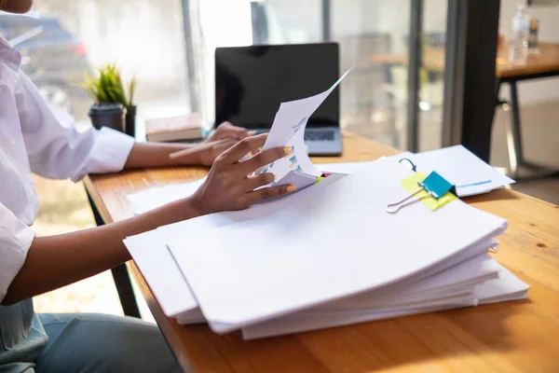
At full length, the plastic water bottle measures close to 20.9 cm.
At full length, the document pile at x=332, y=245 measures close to 38.0 cm.
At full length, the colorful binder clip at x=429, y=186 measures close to 7.7 cm.
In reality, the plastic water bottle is 5.5 cm wide.
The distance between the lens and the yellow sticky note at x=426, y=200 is 91.5 cm.
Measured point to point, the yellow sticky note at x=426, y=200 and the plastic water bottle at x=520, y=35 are 213.1 cm apart.
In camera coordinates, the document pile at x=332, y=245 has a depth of 85.6 cm.
